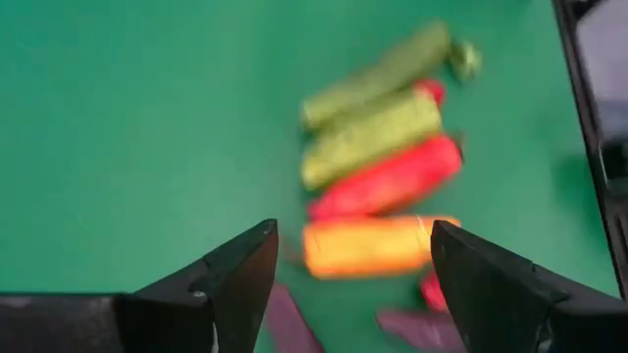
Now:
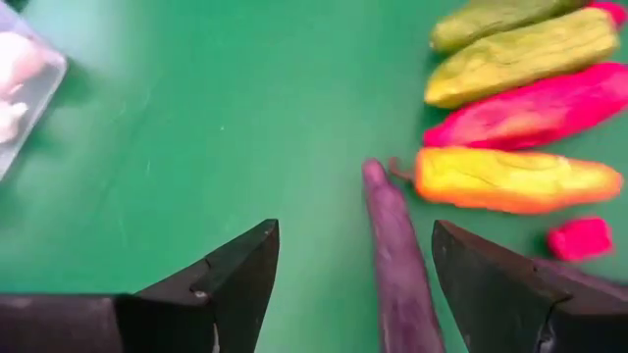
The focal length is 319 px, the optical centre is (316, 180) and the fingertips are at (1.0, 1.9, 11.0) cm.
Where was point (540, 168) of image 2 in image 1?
[402, 229]
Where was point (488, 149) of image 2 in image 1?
[359, 218]
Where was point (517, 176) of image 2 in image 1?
[385, 239]
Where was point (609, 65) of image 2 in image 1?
[438, 137]
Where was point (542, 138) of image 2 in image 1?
[399, 204]
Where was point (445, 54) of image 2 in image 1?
[315, 131]
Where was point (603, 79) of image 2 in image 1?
[436, 151]
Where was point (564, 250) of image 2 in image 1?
[433, 299]
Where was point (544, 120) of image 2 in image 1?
[398, 188]
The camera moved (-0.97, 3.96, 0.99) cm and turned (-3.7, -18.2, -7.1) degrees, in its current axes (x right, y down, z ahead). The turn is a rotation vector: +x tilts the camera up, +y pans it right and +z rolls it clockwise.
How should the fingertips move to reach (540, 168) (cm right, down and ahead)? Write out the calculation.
Same point in image 1: (402, 229)
Lens distortion: small
With the camera's turn undone = (402, 229) rotated by (3.7, 18.2, 7.1) degrees = (517, 232)
Parallax in y = 232 - 168 = 64 px
Pixels from centre = 232 - 180 = 52 px
Depth = (focal length · move down - pixels from centre · move ahead) / parallax = (319 · 3.96 - 52 · 0.99) / 64 = (1263.24 - 51.48) / 64 = 1211.76 / 64 = 18.9 cm
Right of the camera = (x - centre x) · depth / focal length = (540 - 316) · 18.9 / 319 = 13.3 cm
Down from the camera = (y - centre y) · depth / focal length = (168 - 180) · 18.9 / 319 = -0.7 cm
Offset = (right, down, depth) - fingertips = (13.3, -0.7, 18.9) - (1.0, 1.9, 11.0) = (12.3, -2.6, 7.9) cm
Is that point where the fingertips would close? no
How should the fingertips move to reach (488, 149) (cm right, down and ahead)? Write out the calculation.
Same point in image 1: (359, 218)
Lens distortion: small
With the camera's turn undone = (359, 218) rotated by (3.7, 18.2, 7.1) degrees = (465, 212)
Parallax in y = 212 - 149 = 63 px
Pixels from centre = 212 - 180 = 32 px
Depth = (focal length · move down - pixels from centre · move ahead) / parallax = (319 · 3.96 - 32 · 0.99) / 63 = (1263.24 - 31.68) / 63 = 1231.56 / 63 = 19.5 cm
Right of the camera = (x - centre x) · depth / focal length = (488 - 316) · 19.5 / 319 = 10.5 cm
Down from the camera = (y - centre y) · depth / focal length = (149 - 180) · 19.5 / 319 = -1.9 cm
Offset = (right, down, depth) - fingertips = (10.5, -1.9, 19.5) - (1.0, 1.9, 11.0) = (9.5, -3.8, 8.5) cm
Is that point where the fingertips would close? no
